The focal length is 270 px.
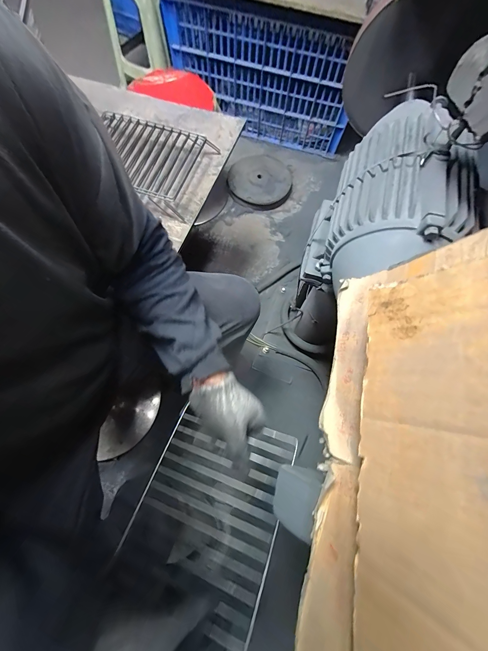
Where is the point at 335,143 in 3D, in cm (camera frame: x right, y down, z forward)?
(43.3, -85.7, 127.0)

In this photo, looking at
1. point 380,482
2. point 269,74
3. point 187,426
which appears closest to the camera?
point 380,482

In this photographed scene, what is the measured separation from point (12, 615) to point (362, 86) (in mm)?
1029

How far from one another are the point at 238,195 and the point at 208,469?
1.105 meters

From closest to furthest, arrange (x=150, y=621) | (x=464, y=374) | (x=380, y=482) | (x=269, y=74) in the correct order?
(x=464, y=374), (x=380, y=482), (x=150, y=621), (x=269, y=74)

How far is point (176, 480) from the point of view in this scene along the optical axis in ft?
1.254

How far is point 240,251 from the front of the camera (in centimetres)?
110.7

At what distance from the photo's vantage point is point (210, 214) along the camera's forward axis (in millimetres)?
1196

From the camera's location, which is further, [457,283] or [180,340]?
[180,340]

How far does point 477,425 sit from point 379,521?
8.6 cm

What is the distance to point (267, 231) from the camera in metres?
1.165

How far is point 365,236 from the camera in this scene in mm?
370

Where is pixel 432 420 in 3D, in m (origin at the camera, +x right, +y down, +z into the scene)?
(0.110, 0.055, 0.157)

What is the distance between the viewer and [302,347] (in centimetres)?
92.7

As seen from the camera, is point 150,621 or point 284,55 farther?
point 284,55

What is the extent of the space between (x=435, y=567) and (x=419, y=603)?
0.075 feet

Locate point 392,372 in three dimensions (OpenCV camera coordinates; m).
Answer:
(0.102, 0.032, 0.186)

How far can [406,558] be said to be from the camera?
0.151m

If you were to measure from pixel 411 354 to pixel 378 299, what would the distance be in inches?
2.17

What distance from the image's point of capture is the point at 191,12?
98.8 cm

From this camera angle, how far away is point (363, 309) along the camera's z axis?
0.904ft

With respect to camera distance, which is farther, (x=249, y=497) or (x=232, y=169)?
(x=232, y=169)
